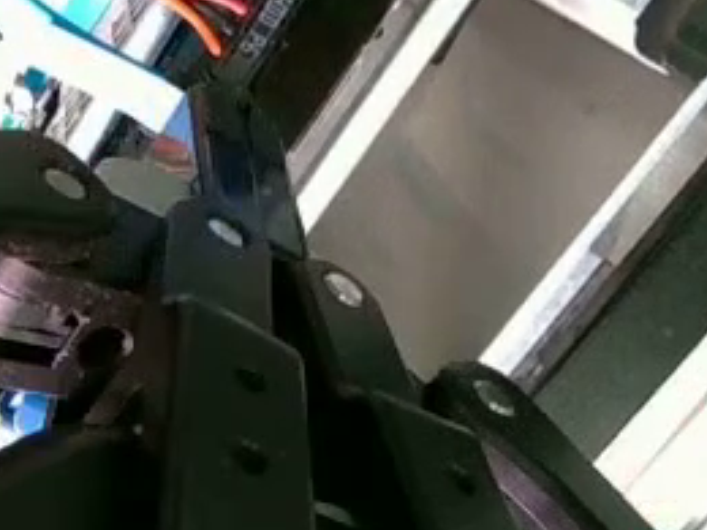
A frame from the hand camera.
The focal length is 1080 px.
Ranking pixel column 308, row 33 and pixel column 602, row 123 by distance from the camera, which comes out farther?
Pixel column 602, row 123 sits farther back.
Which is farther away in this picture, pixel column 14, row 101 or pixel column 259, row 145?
I'd go with pixel column 14, row 101.
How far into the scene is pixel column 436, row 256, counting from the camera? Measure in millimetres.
Depth: 276 mm.
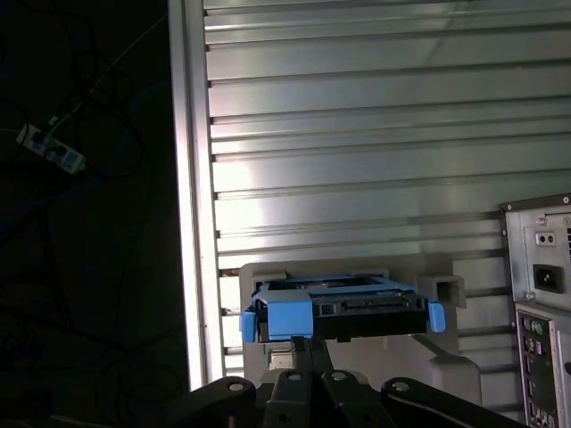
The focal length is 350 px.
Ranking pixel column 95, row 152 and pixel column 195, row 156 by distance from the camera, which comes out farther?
Pixel column 95, row 152 sits farther back.
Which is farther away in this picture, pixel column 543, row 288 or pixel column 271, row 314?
I'd go with pixel column 543, row 288.
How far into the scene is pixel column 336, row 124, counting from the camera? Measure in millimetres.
Depth: 372 mm.
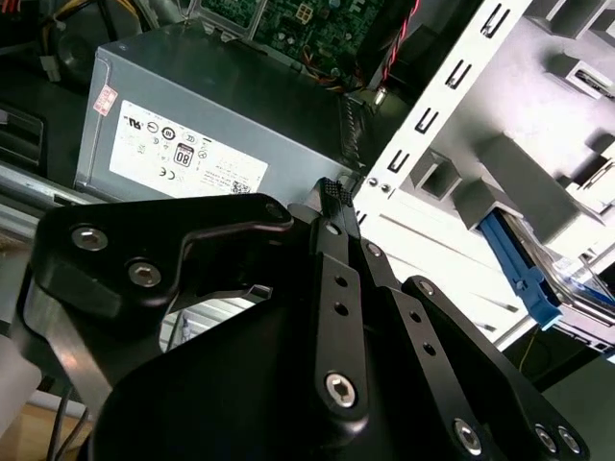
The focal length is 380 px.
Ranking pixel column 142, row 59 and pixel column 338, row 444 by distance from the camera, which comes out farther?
Pixel column 142, row 59 sits farther back.
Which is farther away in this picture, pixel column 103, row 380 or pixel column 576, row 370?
I'd go with pixel column 576, row 370.
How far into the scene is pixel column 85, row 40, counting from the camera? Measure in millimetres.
Depth: 310 mm.
